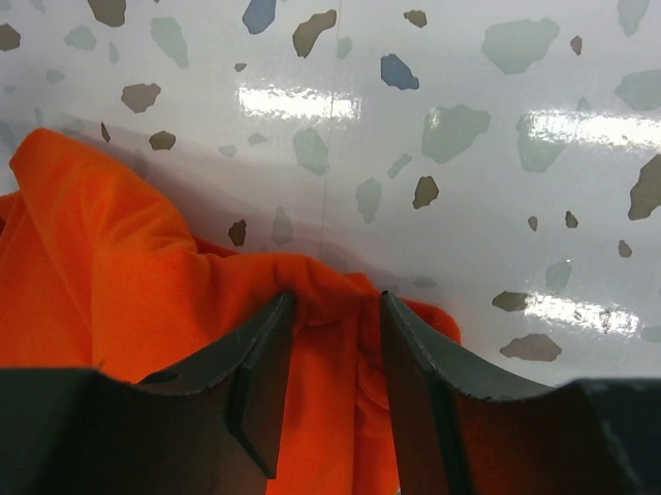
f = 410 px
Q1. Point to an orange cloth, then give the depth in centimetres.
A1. [124, 278], 13 centimetres

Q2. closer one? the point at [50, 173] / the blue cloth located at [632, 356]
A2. no blue cloth in this image

